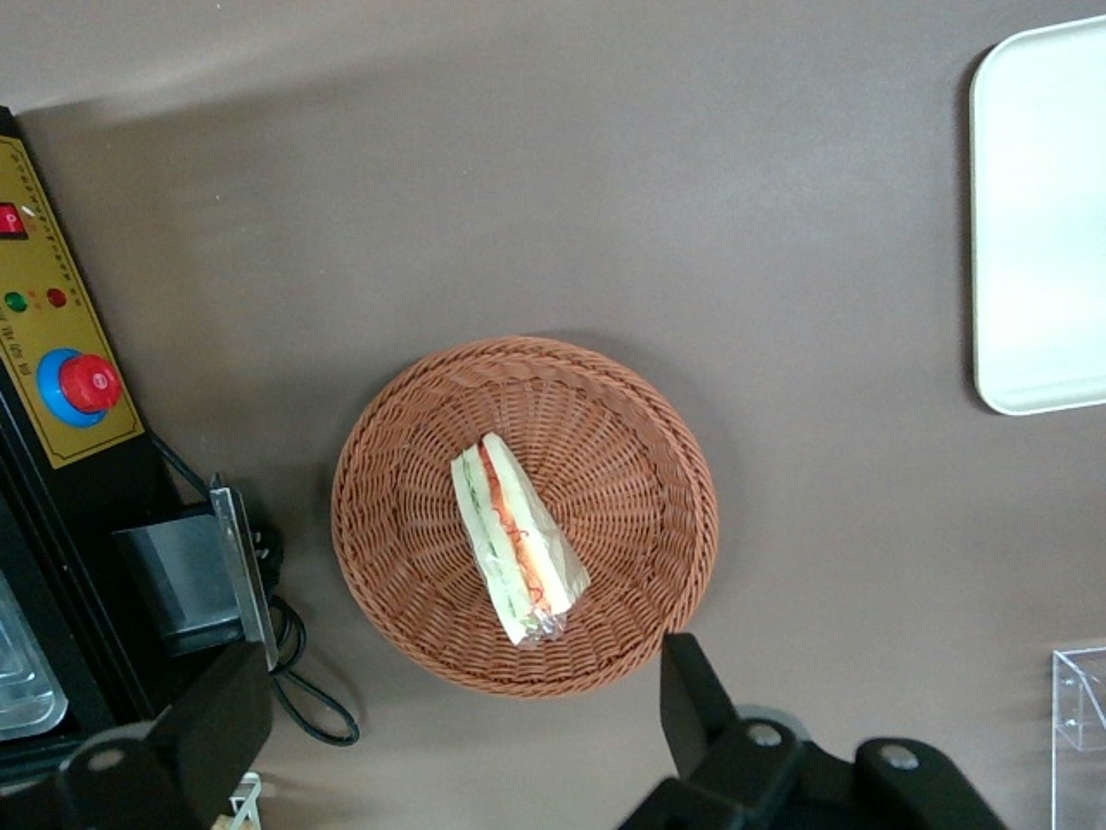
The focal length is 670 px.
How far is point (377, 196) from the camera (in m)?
0.500
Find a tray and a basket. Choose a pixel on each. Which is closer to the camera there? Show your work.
Tray: at (1039, 210), depth: about 47.4 cm
Basket: at (405, 500), depth: about 55.0 cm
Compare the depths: 47.4 < 55.0
Closer to the camera: tray
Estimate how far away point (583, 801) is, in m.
0.635
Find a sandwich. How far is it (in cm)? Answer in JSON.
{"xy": [514, 536], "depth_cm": 46.7}
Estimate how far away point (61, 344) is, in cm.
48.2
